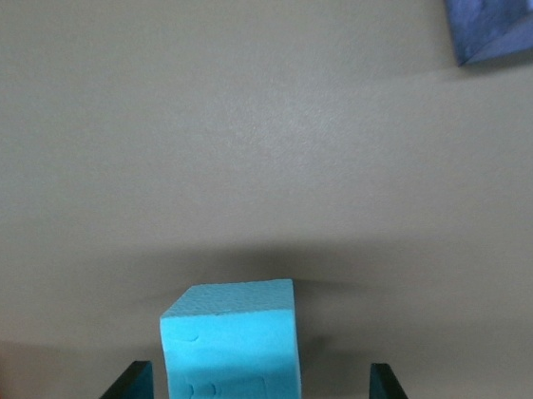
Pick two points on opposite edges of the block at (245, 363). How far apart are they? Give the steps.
Real size ≈ 5.5 cm
Opposite edges: (166, 370), (298, 360)
Size in pixels = √((298 − 166)² + (370 − 360)²) = 132 px
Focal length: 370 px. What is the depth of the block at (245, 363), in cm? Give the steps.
Depth = focal length × real size / size in pixels = 370 × 5.5 / 132 = 15.4 cm
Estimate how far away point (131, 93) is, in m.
0.201
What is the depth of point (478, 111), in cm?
20.6
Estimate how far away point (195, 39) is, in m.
0.199
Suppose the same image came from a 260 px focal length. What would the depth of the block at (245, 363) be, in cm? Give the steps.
Depth = focal length × real size / size in pixels = 260 × 5.5 / 132 = 10.8 cm
